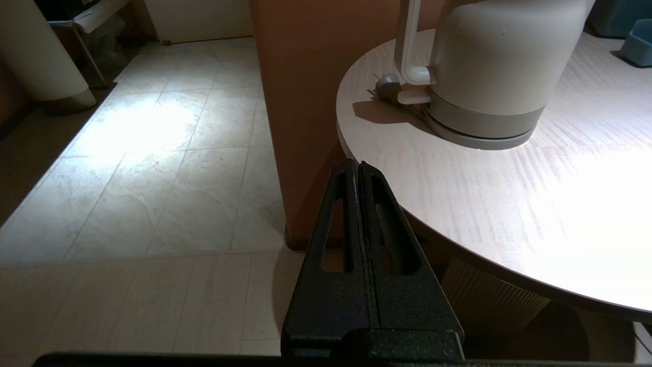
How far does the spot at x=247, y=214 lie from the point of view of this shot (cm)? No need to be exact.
Around 138 cm.
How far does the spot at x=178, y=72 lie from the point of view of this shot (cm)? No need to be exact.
Around 232 cm.
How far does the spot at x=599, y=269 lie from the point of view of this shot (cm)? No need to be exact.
Around 28 cm.
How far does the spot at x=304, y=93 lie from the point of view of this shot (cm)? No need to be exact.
Around 80 cm.
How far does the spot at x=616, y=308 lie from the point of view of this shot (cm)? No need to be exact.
Around 26 cm.
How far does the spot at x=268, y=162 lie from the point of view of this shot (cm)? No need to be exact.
Around 161 cm.
